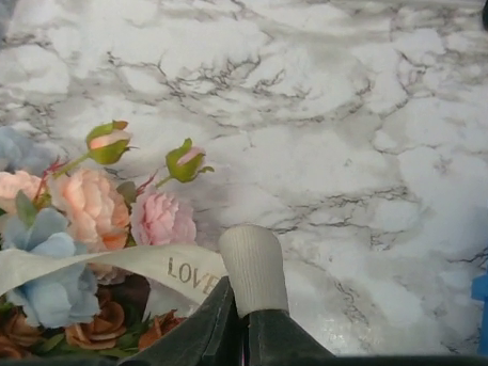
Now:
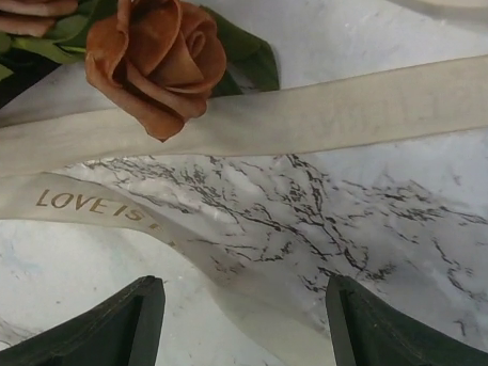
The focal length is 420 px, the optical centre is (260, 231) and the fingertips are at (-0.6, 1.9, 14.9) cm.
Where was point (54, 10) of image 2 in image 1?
[117, 334]
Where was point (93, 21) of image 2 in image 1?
[140, 335]
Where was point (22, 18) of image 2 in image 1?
[105, 341]
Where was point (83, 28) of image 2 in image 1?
[135, 339]
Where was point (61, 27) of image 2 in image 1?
[121, 340]
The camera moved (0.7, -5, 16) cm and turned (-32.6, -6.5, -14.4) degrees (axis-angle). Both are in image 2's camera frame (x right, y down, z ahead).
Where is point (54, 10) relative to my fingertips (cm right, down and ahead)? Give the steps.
Same point in image 1: (117, 334)
Lens distortion: small
Corrected for the turn = (117, 334) rotated by (32.6, 6.5, 14.4) degrees = (173, 56)
Parallax in x = 173 - 54 = 119 px
Pixels from centre = 173 - 260 = -87 px
Depth = (focal length × move right - pixels from centre × move ahead) / parallax = (420 × 0.7 - (-87) × 16) / 119 = (294 - (-1392)) / 119 = 1686 / 119 = 14.2 cm
Right of the camera ≈ -7.0 cm
Down from the camera ≈ -7.7 cm
From the fingertips = (right, down, depth) - fingertips = (-7.0, -7.7, 14.2) - (-0.6, 1.9, 14.9) = (-6.4, -9.6, -0.7) cm
Between the fingers? no
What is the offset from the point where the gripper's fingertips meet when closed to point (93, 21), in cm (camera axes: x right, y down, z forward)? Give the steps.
Same point in image 1: (140, 335)
Lens distortion: small
Corrected for the turn = (140, 335) rotated by (32.6, 6.5, 14.4) degrees = (196, 63)
Parallax in x = 196 - 93 = 103 px
Pixels from centre = 196 - 260 = -64 px
Depth = (focal length × move right - pixels from centre × move ahead) / parallax = (420 × 0.7 - (-64) × 16) / 103 = (294 - (-1024)) / 103 = 1318 / 103 = 12.8 cm
Right of the camera = (x - centre x) × depth / focal length = (93 - 260) × 12.8 / 420 = -5.1 cm
Down from the camera = (y - centre y) × depth / focal length = (21 - 231) × 12.8 / 420 = -6.4 cm
From the fingertips = (right, down, depth) - fingertips = (-5.1, -6.4, 12.8) - (-0.6, 1.9, 14.9) = (-4.5, -8.3, -2.1) cm
Between the fingers? no
